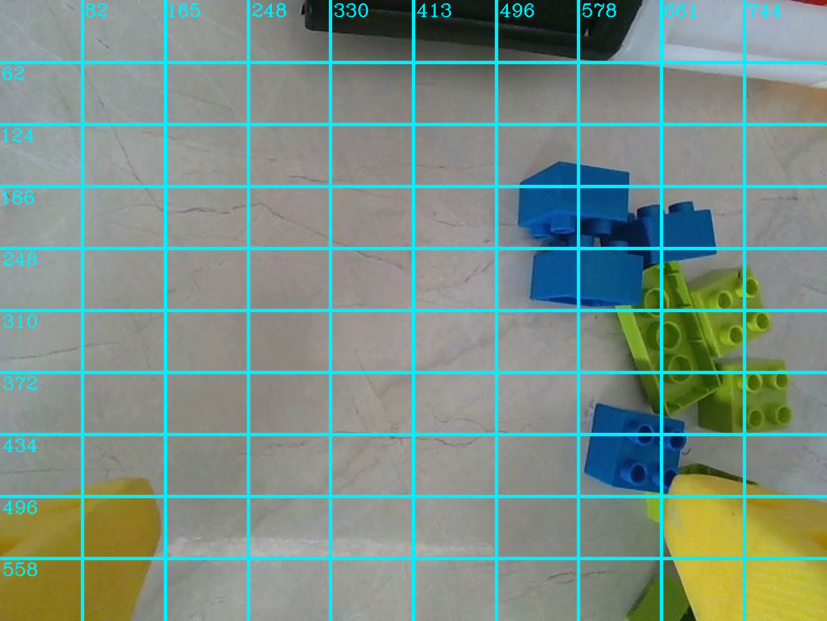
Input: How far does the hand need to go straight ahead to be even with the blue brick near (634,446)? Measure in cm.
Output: 9.3 cm
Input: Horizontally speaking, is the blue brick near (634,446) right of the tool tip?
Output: Yes
